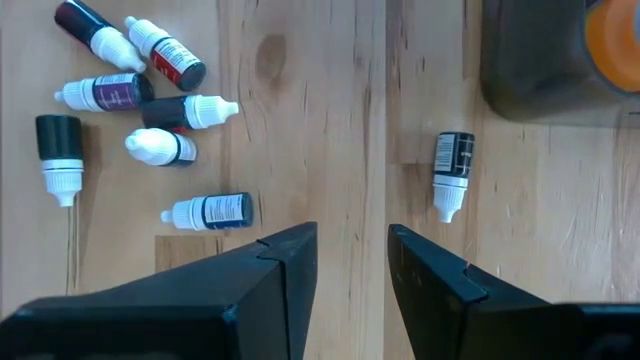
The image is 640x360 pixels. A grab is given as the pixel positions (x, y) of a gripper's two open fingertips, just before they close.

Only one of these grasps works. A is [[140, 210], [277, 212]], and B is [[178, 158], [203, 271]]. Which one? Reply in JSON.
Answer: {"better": "A", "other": "blocked"}

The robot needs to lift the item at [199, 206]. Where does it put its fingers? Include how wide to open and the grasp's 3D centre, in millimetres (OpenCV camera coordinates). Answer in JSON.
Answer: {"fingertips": [[211, 184], [216, 238]], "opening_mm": 30, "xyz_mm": [-62, 17, 182]}

